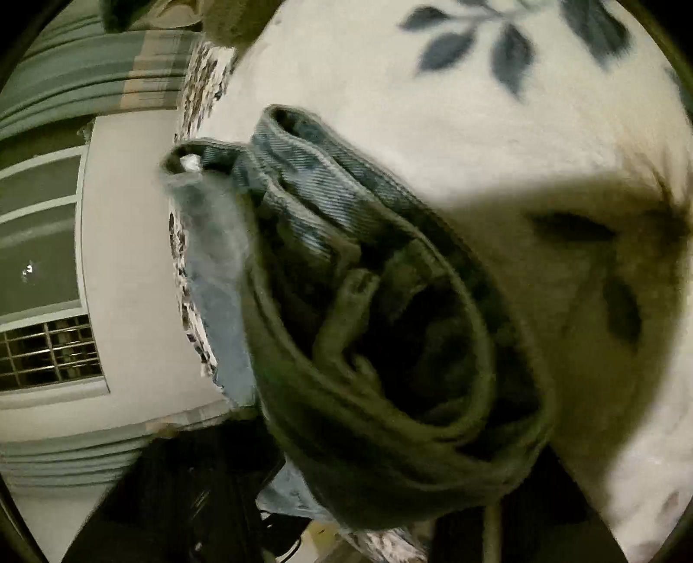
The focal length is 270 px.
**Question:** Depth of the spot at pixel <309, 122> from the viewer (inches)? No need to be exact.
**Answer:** I'd estimate 4 in.

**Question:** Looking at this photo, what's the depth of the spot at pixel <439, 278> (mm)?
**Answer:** Approximately 65 mm.

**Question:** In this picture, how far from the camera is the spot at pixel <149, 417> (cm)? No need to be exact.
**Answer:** Depth: 96 cm.

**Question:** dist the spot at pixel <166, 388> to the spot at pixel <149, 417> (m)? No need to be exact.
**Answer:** The distance is about 0.20 m.

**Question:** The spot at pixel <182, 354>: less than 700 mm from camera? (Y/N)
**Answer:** N

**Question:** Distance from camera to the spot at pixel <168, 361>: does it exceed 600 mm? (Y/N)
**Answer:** Y

